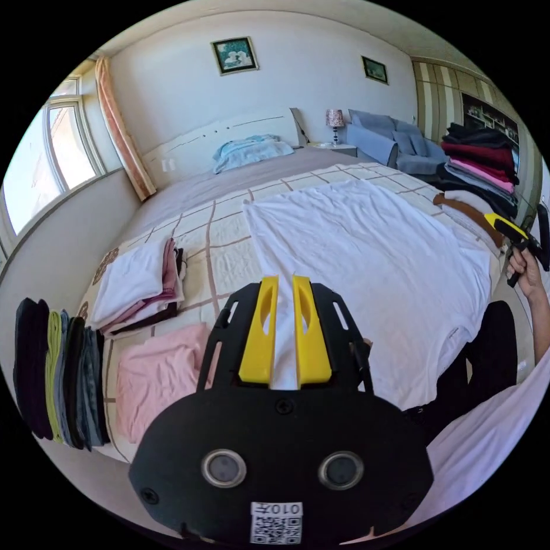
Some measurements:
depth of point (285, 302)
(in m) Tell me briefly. About 0.318 m.
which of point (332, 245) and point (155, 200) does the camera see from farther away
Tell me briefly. Point (155, 200) is more distant.
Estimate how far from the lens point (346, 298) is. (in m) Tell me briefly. Point (346, 298) sits about 0.297 m away.
